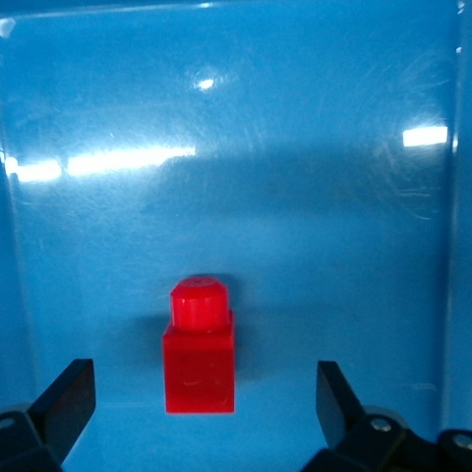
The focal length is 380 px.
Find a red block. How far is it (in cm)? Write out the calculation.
Position in the image: (199, 347)
Opposite edges: (198, 276), (198, 413)
Size in the image = 413 - 276 = 137 px
True size ≈ 6.1 cm
Distance from the camera = focal length × true size / size in the image = 380 × 6.1 / 137 = 16.9 cm
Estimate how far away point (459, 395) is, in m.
0.192
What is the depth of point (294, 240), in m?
0.187
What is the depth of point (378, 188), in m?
0.182
